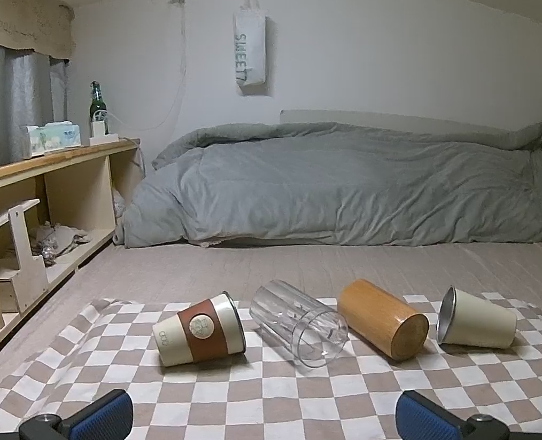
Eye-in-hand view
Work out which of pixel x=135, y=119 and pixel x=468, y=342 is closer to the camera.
pixel x=468, y=342
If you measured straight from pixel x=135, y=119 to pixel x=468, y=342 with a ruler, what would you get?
143.8 cm
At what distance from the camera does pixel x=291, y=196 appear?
121.2 cm
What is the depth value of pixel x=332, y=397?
40.4 cm
